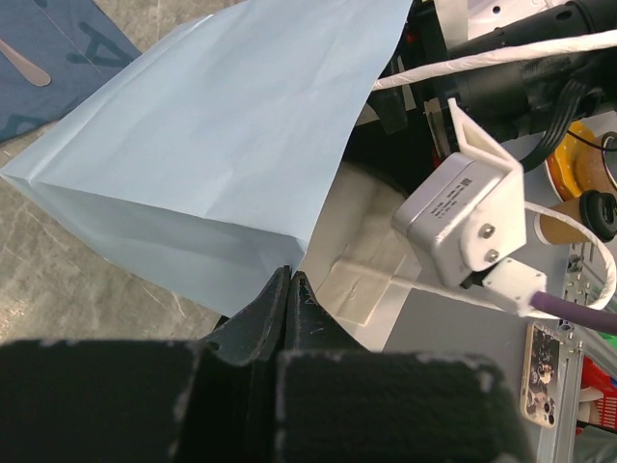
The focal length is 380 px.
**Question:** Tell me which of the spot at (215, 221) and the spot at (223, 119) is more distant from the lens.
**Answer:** spot at (223, 119)

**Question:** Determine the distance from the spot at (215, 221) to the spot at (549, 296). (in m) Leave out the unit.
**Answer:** 0.136

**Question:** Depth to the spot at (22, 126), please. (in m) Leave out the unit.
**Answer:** 0.331

